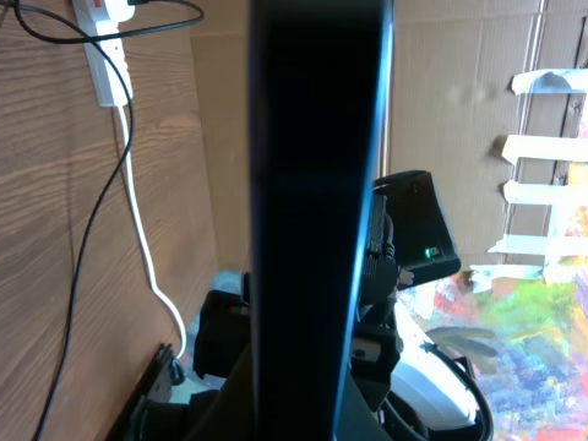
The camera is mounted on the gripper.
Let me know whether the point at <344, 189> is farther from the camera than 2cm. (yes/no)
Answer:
yes
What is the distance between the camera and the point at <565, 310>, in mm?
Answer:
1086mm
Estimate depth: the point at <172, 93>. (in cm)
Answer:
76.6cm
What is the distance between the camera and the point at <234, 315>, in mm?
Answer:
195mm
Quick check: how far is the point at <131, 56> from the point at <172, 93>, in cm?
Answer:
16.2cm
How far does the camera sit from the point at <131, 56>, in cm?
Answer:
60.5cm
